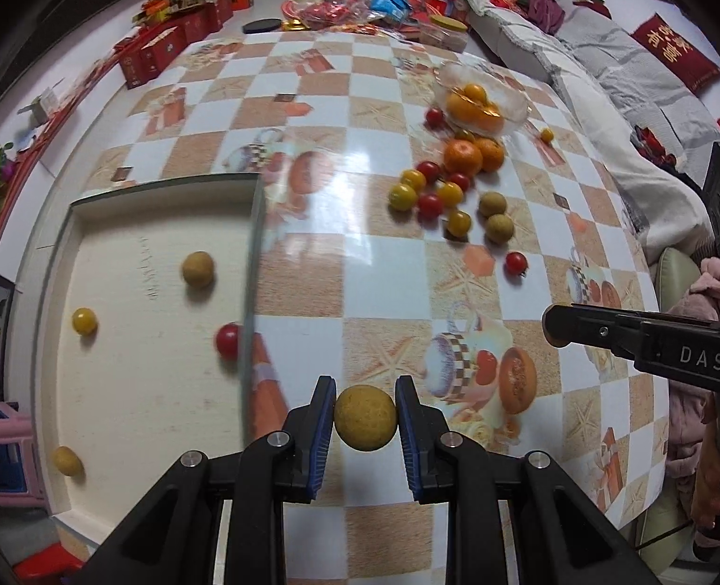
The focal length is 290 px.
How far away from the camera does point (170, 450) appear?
14.6 cm

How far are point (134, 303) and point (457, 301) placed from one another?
0.827 feet

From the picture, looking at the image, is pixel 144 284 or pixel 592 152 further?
pixel 592 152

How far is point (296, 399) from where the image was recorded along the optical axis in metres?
0.177

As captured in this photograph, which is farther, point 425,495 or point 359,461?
point 359,461

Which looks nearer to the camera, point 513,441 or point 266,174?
point 513,441

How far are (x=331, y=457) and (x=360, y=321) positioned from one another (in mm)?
95

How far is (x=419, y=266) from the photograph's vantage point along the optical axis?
21.9 cm

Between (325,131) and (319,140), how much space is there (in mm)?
15

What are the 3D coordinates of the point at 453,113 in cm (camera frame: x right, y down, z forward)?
(10.3, -20.2, 26.9)

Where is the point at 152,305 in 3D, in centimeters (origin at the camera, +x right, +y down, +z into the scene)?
(-15.6, 0.7, 17.7)

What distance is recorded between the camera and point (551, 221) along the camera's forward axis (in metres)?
0.260

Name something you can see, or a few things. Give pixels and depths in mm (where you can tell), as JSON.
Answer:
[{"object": "sofa", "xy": [636, 92]}, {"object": "cream tray", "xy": [142, 388], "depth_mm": 156}, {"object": "yellow tomato", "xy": [84, 321]}, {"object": "red tomato", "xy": [228, 340], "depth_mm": 163}, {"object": "yellow-brown longan", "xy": [365, 425], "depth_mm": 101}]

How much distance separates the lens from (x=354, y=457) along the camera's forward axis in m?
0.168

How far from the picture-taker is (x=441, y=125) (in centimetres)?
28.7

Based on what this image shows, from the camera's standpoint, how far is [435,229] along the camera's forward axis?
0.233m

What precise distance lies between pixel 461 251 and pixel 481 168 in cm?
11.4

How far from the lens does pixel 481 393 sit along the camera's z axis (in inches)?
7.54
